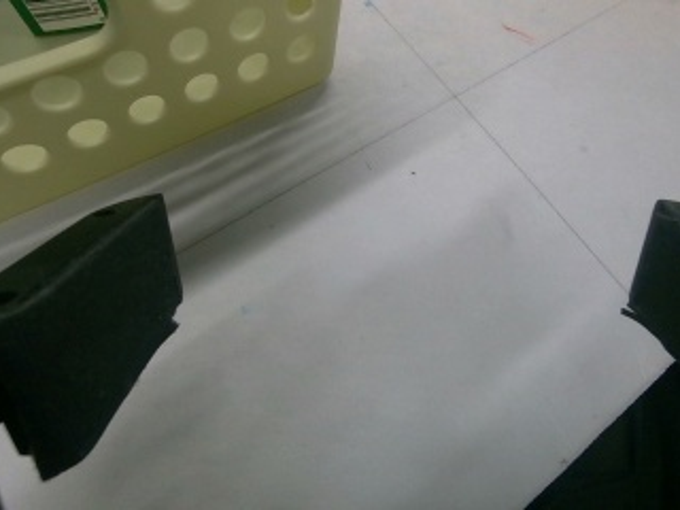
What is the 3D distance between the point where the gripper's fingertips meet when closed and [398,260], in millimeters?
28

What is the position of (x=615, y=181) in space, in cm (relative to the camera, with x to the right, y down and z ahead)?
(9.3, -2.5, 14.9)

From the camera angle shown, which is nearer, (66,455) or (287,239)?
(66,455)

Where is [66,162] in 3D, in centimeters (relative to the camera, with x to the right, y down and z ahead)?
(-7.0, -2.4, 12.5)

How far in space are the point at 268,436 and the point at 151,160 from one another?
87 mm

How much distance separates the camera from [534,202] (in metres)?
0.144

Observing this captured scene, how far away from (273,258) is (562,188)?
96 mm

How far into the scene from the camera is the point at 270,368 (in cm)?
12.1

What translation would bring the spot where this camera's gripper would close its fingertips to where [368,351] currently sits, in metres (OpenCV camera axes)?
(-0.005, 0.031, 0.017)

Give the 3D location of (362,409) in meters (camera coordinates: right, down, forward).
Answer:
(0.006, 0.040, 0.119)

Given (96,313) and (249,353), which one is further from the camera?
(249,353)

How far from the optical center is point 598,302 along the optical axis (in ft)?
0.436

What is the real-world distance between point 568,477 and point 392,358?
55 millimetres

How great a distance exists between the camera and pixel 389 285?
5.17 inches

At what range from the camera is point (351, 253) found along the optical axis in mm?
134

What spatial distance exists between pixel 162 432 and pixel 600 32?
8.00 inches

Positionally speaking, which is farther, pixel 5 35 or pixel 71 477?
pixel 5 35

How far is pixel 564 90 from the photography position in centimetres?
16.1

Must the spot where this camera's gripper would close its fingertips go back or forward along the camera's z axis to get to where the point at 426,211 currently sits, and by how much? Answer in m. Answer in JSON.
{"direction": "forward", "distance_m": 0.034}

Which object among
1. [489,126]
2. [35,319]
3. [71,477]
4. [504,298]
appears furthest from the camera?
[489,126]

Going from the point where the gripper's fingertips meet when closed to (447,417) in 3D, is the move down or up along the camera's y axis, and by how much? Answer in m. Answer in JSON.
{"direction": "down", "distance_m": 0.047}

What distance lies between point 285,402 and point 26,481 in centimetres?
5.7

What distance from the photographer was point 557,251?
138mm

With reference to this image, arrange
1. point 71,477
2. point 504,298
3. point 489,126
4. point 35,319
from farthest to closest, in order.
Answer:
point 489,126
point 504,298
point 71,477
point 35,319

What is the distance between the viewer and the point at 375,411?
0.389 feet

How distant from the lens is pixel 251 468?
11.2cm
